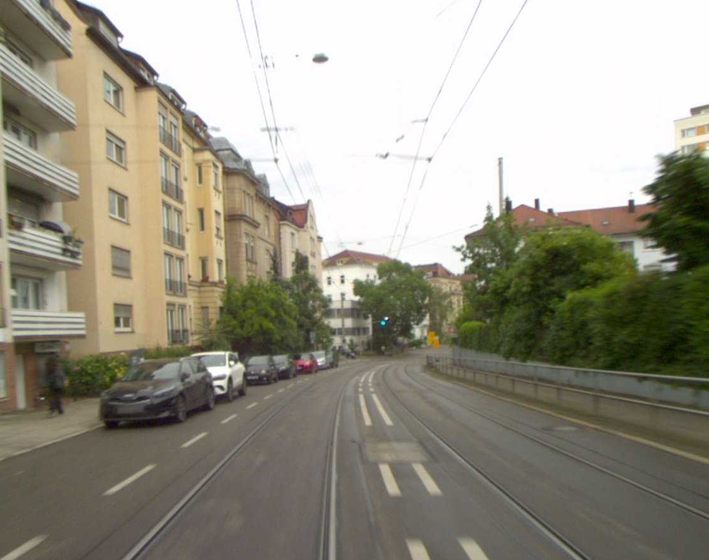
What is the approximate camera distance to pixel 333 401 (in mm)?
16410

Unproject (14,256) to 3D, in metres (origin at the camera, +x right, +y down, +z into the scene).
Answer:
(-10.81, -0.74, 17.30)

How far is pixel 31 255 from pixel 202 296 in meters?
20.3

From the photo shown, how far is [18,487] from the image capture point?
690cm

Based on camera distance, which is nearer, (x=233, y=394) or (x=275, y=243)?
(x=233, y=394)

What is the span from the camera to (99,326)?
2542cm

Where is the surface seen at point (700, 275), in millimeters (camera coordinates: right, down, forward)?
(6543, 10, 12020)

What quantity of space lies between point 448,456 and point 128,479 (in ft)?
14.5

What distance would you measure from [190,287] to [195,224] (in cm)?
704

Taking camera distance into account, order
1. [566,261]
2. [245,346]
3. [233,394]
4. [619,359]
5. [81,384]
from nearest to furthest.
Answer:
[619,359] → [233,394] → [81,384] → [566,261] → [245,346]

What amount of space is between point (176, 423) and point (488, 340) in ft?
76.0

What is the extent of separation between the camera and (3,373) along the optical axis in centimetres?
1617

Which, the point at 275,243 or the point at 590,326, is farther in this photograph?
the point at 275,243

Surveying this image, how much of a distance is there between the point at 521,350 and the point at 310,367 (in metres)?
17.7

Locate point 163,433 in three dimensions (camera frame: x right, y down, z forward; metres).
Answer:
(-4.03, 3.20, 11.31)

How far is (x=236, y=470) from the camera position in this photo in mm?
7445

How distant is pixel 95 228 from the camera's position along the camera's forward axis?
25.8 m

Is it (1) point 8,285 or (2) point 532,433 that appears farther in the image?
(1) point 8,285

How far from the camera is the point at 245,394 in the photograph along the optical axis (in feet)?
65.0

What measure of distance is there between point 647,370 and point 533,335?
31.1 feet

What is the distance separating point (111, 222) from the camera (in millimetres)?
27383

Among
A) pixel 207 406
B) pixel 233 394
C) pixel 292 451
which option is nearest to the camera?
pixel 292 451

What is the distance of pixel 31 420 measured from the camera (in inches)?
536
